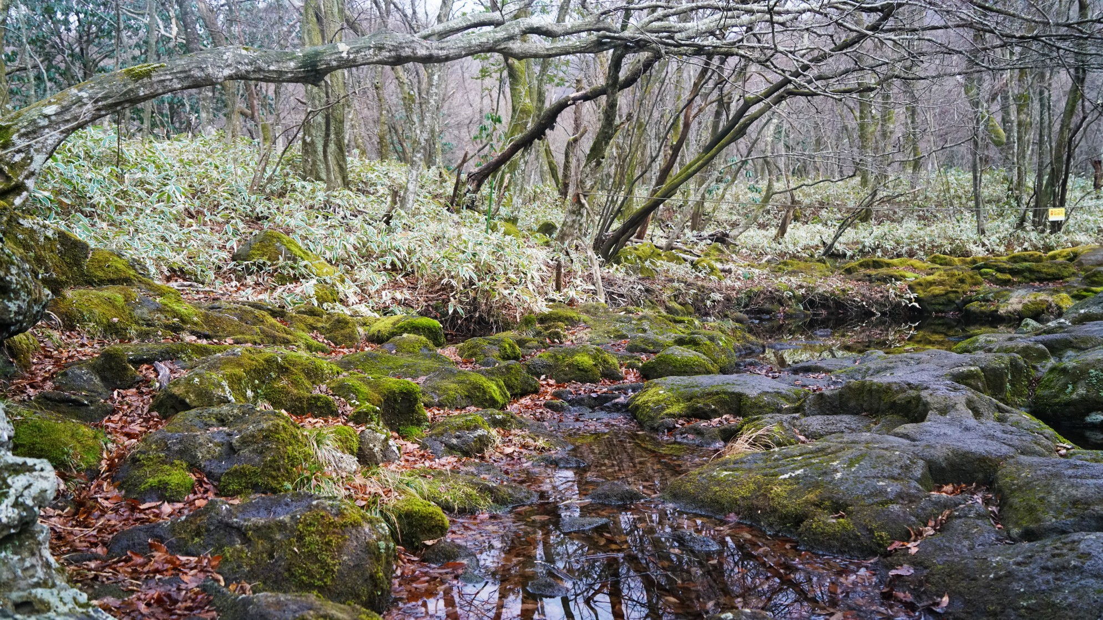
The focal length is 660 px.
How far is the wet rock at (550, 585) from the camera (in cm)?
347.7
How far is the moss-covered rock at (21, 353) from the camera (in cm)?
436.3
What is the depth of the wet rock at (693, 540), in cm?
403.1
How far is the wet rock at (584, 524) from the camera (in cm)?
428.9
